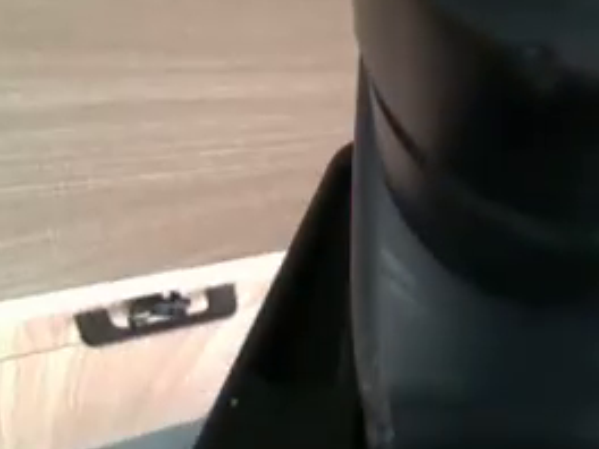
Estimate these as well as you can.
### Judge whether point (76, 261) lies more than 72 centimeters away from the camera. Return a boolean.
false

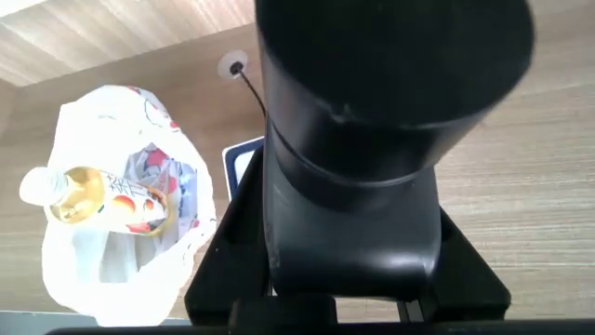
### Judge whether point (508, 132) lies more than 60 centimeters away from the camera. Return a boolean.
false

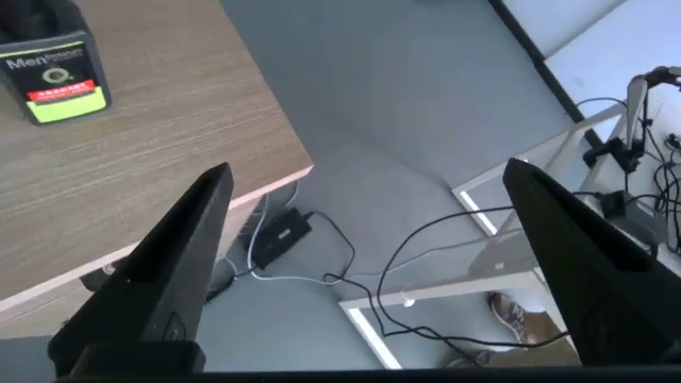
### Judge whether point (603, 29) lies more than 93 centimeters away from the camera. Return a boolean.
true

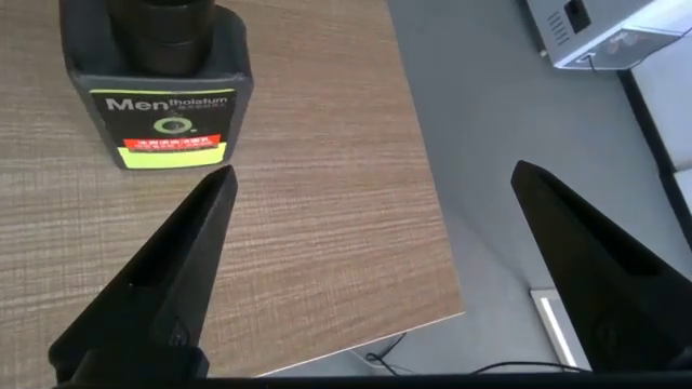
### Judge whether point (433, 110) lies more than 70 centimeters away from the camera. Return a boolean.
true

